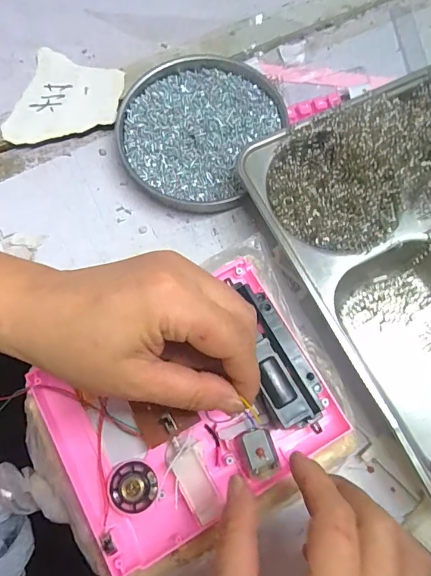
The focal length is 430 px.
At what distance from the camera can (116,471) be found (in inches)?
10.36

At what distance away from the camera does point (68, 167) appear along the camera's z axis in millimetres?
366

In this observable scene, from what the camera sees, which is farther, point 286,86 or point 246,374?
point 286,86

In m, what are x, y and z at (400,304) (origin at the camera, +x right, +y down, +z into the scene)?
(0.138, 0.012, 0.320)

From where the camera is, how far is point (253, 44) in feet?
1.277

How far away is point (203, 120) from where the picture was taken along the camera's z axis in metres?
0.366

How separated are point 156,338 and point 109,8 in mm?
357

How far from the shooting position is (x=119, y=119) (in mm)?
357

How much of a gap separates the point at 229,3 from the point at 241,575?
444 millimetres

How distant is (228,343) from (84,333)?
0.214 ft

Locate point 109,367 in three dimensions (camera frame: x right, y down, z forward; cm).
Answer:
(-4.9, 3.6, 19.7)

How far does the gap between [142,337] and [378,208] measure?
0.202 metres

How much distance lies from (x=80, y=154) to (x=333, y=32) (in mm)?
258

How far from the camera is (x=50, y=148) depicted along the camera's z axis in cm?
36.8

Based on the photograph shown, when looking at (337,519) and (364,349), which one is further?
(364,349)

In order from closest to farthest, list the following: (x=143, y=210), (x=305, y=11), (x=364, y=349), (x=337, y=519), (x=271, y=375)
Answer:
(x=337, y=519) → (x=271, y=375) → (x=364, y=349) → (x=143, y=210) → (x=305, y=11)

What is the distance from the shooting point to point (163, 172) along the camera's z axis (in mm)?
355

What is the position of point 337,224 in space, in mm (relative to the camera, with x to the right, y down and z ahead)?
(87, -45, 306)

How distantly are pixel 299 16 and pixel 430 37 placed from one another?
0.122 meters

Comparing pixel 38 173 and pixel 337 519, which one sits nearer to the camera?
pixel 337 519

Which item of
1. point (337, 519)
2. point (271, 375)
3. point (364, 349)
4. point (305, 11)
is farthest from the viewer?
point (305, 11)

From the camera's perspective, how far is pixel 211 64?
366 millimetres

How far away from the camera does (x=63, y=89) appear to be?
374 mm
